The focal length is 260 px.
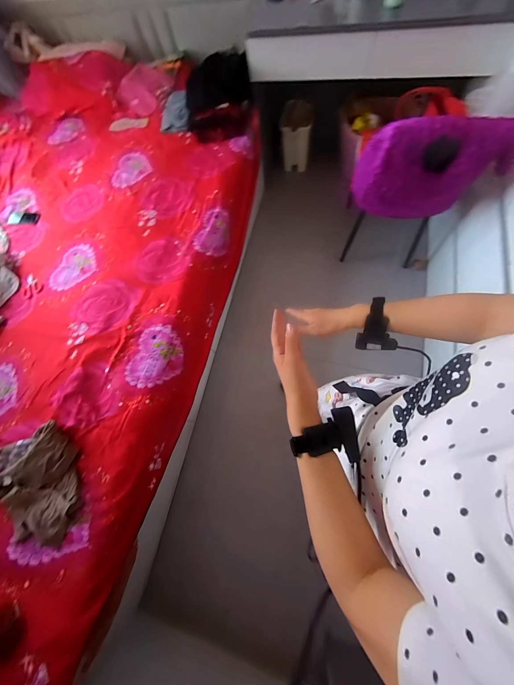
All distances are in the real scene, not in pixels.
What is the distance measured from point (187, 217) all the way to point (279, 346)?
100.1cm

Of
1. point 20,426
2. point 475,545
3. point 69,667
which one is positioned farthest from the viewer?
point 20,426

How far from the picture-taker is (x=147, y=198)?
119.3 centimetres

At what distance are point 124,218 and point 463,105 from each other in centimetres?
141.3

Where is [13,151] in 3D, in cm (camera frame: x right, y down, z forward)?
(-150.1, -118.9, 148.3)

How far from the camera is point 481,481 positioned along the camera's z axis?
0.590 ft

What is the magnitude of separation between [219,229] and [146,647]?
64.54 inches

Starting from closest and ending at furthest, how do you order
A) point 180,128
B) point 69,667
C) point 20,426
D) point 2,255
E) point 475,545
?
1. point 475,545
2. point 69,667
3. point 20,426
4. point 2,255
5. point 180,128

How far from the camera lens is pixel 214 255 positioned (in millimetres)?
1110

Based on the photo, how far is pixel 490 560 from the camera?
157 millimetres

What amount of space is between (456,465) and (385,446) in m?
0.141

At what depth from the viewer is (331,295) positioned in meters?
1.712

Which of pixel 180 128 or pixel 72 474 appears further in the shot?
pixel 180 128

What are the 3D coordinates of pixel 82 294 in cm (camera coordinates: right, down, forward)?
(-74.4, -21.2, 106.0)

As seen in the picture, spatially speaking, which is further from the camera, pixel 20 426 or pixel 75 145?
pixel 75 145

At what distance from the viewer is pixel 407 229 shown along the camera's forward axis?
1.571 meters

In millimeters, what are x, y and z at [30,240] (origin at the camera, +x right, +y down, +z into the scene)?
(-1152, -526, 1249)

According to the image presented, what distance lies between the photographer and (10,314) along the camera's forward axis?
1095mm

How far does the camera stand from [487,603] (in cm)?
14.9

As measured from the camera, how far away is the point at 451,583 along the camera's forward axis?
0.166 m

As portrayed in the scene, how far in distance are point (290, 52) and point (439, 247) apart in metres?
1.147

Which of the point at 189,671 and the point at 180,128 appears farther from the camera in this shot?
the point at 180,128

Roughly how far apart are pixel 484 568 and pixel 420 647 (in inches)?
3.88
